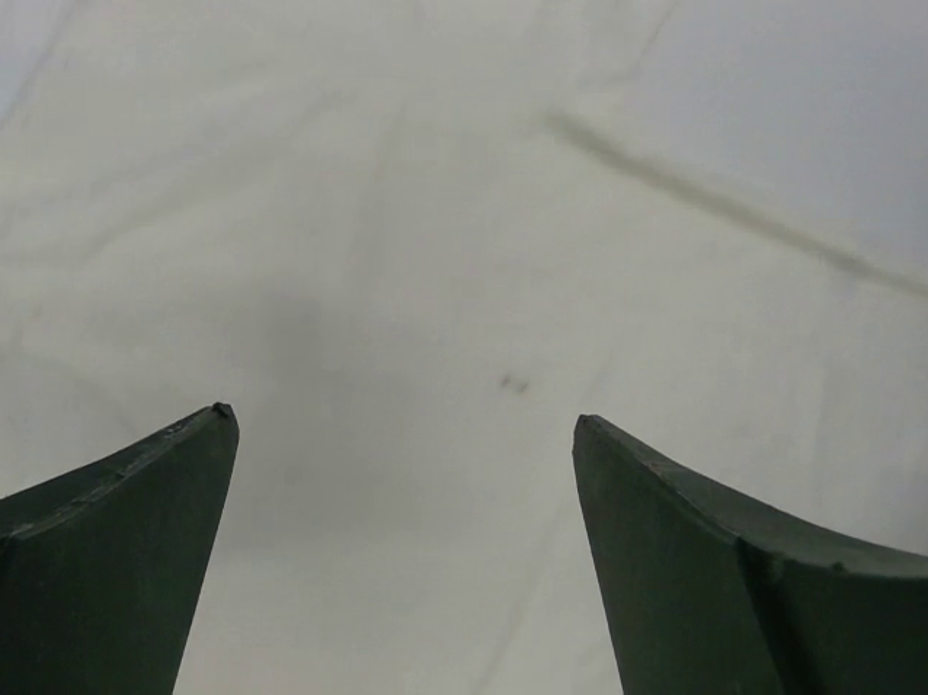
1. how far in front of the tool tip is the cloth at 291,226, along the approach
14.2 cm.
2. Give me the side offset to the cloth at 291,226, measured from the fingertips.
About 5.6 cm left, I think.
